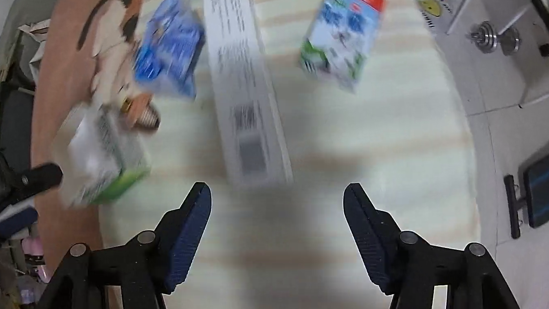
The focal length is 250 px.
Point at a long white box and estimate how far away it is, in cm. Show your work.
Position in the image: (244, 86)
Edges: (212, 88), (268, 75)
Apparent size = √((268 − 212)² + (88 − 75)²) = 57 px
Real size ≈ 4.9 cm
Depth = focal length × real size ÷ apparent size = 250 × 4.9 ÷ 57 = 21.5 cm
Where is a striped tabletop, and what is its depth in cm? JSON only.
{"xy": [319, 253], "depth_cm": 19.9}
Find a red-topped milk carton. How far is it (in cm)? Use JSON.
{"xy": [340, 37], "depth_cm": 19.6}
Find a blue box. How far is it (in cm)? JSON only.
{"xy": [171, 49], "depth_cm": 20.1}
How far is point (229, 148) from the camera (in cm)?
20.1
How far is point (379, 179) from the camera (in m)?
0.198
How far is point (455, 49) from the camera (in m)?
0.847
